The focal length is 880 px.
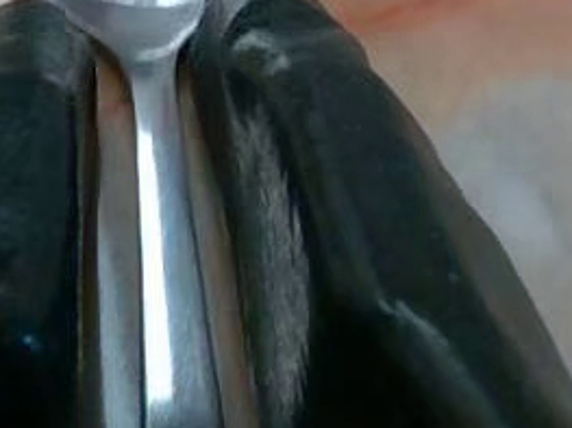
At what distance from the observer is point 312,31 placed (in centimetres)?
7.9

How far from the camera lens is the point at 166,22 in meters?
0.105

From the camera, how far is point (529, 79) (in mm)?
114

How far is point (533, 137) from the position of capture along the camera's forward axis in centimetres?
11.0

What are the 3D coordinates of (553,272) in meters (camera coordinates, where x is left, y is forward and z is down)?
(-0.028, 0.101, 0.006)

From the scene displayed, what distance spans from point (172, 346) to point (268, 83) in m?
0.026

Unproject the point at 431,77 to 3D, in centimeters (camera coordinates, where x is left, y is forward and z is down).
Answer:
(-1.8, 11.2, -1.7)

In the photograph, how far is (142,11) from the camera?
0.105 metres

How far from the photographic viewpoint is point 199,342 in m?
0.081

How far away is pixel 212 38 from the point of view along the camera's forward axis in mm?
86

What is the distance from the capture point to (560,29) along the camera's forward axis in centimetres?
11.9

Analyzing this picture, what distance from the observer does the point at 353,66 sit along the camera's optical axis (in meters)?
0.075

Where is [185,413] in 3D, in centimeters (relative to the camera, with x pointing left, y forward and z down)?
(0.9, 7.8, 1.7)
